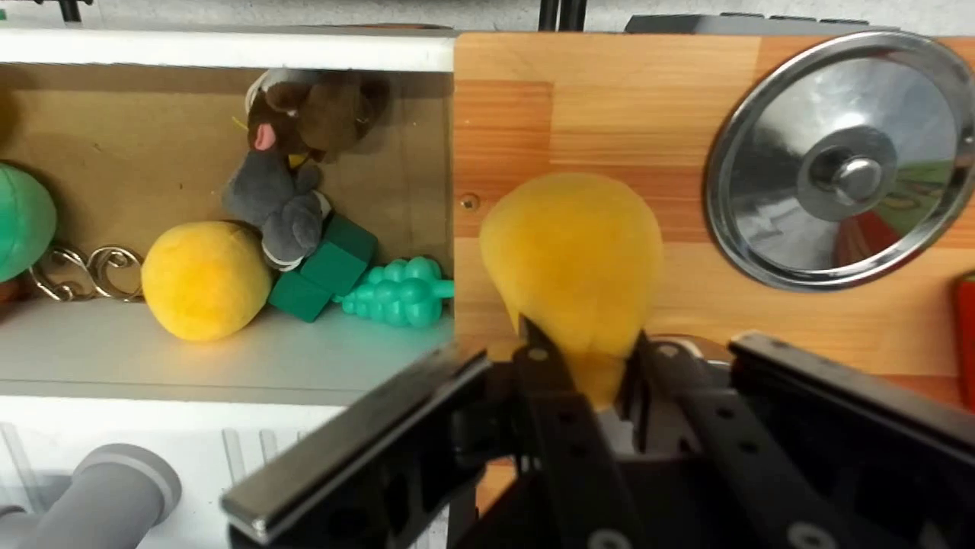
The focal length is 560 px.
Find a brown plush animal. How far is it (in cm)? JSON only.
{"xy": [327, 114], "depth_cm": 27.3}
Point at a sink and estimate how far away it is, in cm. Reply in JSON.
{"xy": [228, 49], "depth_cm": 21.7}
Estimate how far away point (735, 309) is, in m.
0.24
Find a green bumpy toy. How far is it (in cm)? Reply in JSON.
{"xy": [401, 294], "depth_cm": 31.6}
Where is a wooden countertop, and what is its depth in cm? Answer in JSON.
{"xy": [624, 114], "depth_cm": 20.5}
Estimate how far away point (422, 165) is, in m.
0.32
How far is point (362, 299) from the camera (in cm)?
32.8
